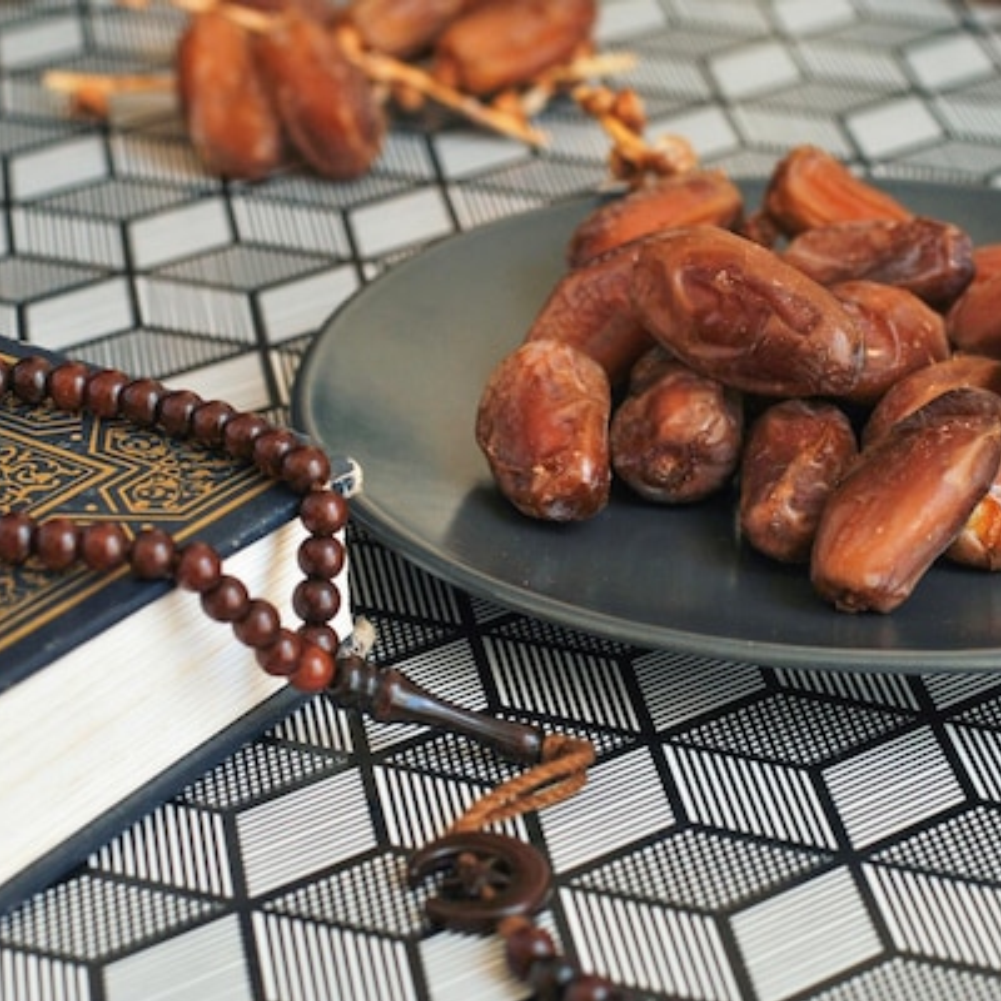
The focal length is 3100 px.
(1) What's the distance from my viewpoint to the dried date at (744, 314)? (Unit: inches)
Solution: 19
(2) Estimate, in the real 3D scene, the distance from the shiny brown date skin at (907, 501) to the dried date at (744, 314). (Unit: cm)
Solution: 4
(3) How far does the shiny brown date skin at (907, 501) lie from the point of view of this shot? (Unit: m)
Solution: 0.45
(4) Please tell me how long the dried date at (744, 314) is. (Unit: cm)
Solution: 4
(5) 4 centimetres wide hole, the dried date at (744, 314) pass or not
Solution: yes
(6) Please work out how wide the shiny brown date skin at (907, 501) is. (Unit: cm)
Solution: 2
